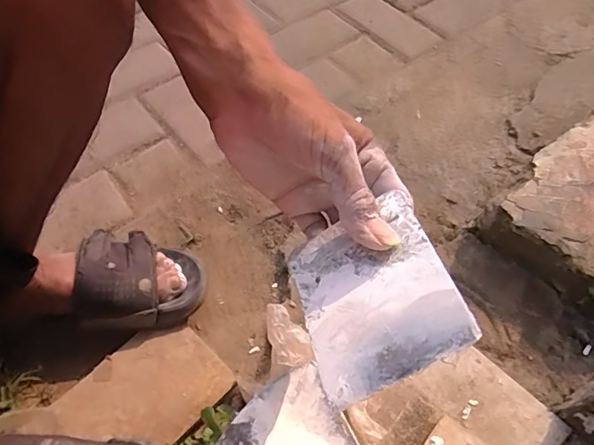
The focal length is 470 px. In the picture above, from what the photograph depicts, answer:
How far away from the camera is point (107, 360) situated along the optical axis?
0.507 metres

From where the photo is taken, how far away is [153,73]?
0.809 metres

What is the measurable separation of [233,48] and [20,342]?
42.7cm

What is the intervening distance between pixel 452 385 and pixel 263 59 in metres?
0.356

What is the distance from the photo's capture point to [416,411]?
40.4 centimetres

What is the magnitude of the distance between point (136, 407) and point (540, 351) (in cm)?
41.6

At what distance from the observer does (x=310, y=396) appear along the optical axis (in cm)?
33.9

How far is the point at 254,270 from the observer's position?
59.3cm

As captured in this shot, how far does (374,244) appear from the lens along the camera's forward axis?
0.251 meters

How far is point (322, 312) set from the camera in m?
0.256

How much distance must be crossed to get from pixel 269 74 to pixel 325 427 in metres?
0.237

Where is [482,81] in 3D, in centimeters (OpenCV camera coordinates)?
(30.8, -23.4, 80.6)

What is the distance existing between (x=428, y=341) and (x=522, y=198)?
36.8 cm

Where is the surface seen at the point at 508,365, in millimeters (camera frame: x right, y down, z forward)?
(211, 143, 473)

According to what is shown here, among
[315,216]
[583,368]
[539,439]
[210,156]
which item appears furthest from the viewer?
[210,156]

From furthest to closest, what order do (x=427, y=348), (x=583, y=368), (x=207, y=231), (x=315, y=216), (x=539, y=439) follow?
1. (x=207, y=231)
2. (x=583, y=368)
3. (x=539, y=439)
4. (x=315, y=216)
5. (x=427, y=348)

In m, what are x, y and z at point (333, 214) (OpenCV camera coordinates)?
(0.025, -0.006, 0.322)

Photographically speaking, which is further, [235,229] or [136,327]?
[235,229]

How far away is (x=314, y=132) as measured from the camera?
25.2cm

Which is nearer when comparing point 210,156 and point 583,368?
point 583,368

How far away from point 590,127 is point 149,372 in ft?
1.924

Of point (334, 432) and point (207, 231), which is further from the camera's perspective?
point (207, 231)

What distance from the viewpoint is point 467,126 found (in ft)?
2.362
